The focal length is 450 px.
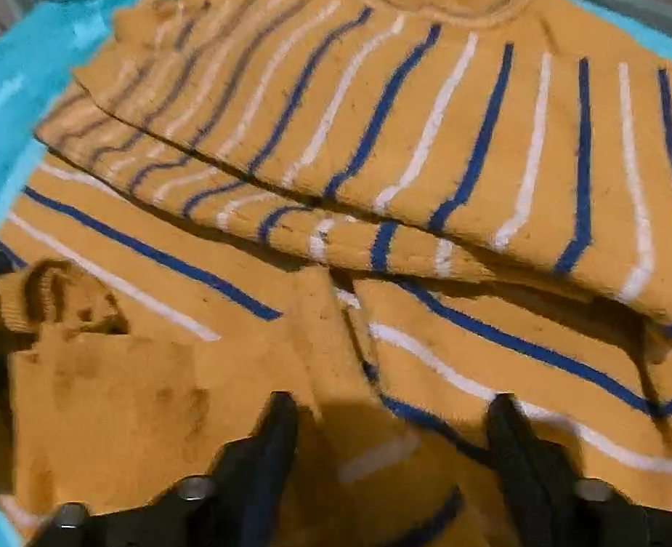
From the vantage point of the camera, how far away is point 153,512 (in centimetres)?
6.9

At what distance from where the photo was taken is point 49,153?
251 mm

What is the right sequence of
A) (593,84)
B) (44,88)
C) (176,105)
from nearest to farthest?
(593,84) → (176,105) → (44,88)

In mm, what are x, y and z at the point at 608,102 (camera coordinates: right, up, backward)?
(118, 77, -161)

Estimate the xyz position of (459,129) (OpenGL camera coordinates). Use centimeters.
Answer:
(4.5, 5.4, -15.7)

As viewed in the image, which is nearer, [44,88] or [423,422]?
[423,422]

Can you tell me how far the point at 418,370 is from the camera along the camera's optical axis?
0.13m

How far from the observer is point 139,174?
192 mm

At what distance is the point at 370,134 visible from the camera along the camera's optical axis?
0.16 meters

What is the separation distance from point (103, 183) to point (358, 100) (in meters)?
0.14

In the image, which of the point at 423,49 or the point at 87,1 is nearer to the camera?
the point at 423,49

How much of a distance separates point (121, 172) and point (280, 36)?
0.337ft

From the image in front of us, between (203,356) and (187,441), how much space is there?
0.03 metres

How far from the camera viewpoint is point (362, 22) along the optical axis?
203 mm

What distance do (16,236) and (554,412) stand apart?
29.1 cm

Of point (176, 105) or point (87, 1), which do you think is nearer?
point (176, 105)

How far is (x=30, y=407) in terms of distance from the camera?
0.12 meters

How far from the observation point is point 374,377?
0.451 feet

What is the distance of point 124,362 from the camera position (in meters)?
0.14

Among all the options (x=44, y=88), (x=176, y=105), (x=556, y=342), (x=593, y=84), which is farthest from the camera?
(x=44, y=88)

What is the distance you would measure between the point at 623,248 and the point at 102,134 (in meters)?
0.26

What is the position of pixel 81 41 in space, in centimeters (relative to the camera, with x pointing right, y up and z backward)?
(-25.2, 22.0, -33.8)
